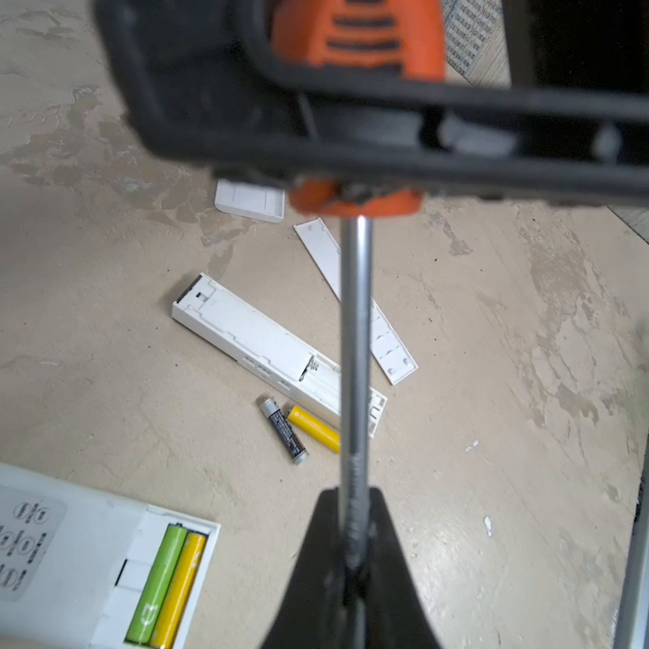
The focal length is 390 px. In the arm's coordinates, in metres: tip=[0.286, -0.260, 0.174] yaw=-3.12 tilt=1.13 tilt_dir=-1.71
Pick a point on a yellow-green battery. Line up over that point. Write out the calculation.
Yellow-green battery: pixel (144, 608)
Where the gripper would land: (248, 559)
Error right in the image ≈ -0.046 m
Error up in the image ≈ -0.019 m
Image right, in the arm's axes = (cos(yaw), sin(yaw)) = (cos(-3.12), sin(-3.12)) = (-1.000, -0.022)
Image up, in the arm's axes = (-sin(yaw), cos(yaw)) = (0.022, -1.000)
Move = error right * image right + error up * image up = -0.046 * (-1.000, -0.022) + (-0.019) * (0.022, -1.000) = (0.046, 0.020) m
Target = tip + move = (0.286, -0.260) + (0.046, 0.020) = (0.332, -0.240) m
Distance to move = sqrt(0.046^2 + 0.020^2) = 0.050 m
Lined up before the move (within 0.02 m)? 0.050 >= 0.02, so no
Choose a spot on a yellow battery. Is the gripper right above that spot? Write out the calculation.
Yellow battery: pixel (304, 421)
Where the gripper would land: (248, 559)
Error right in the image ≈ 0.024 m
Error up in the image ≈ 0.071 m
Image right, in the arm's axes = (cos(yaw), sin(yaw)) = (cos(-3.12), sin(-3.12)) = (-1.000, -0.022)
Image up, in the arm's axes = (-sin(yaw), cos(yaw)) = (0.022, -1.000)
Move = error right * image right + error up * image up = 0.024 * (-1.000, -0.022) + 0.071 * (0.022, -1.000) = (-0.022, -0.072) m
Target = tip + move = (0.286, -0.260) + (-0.022, -0.072) = (0.264, -0.332) m
Distance to move = sqrt((-0.022)^2 + (-0.072)^2) = 0.075 m
Lined up (within 0.02 m)? 0.075 >= 0.02, so no
